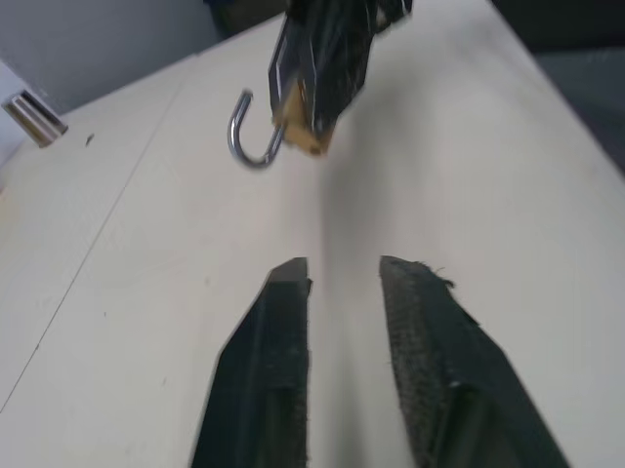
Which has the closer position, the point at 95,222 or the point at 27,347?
the point at 27,347

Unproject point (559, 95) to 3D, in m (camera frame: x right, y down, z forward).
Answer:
(0.149, -0.086, 0.230)

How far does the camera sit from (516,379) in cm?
6.2

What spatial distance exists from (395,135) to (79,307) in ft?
0.871

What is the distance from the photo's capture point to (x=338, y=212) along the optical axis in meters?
0.234

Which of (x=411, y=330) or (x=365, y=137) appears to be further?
(x=365, y=137)

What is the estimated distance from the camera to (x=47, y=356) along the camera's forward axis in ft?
0.870

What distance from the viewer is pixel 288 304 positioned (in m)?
0.075

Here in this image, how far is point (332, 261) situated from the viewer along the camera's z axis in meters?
0.211

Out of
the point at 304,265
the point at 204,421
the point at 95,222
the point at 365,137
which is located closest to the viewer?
the point at 204,421

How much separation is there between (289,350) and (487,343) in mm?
34

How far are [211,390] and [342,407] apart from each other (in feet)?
0.354

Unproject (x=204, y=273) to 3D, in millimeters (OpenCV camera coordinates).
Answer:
(-70, 25, 251)

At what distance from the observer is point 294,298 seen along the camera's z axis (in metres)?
0.077

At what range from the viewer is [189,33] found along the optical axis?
33.46 inches

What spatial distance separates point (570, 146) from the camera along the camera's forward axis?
0.202 m

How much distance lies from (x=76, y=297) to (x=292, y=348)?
29.8 cm

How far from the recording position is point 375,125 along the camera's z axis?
0.276 metres

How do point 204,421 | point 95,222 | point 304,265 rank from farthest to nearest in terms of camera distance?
1. point 95,222
2. point 304,265
3. point 204,421

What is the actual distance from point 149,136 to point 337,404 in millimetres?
419

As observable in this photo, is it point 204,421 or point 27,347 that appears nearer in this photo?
point 204,421

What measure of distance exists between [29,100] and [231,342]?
0.715 meters

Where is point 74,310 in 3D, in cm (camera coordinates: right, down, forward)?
(-18.0, 5.7, 28.9)
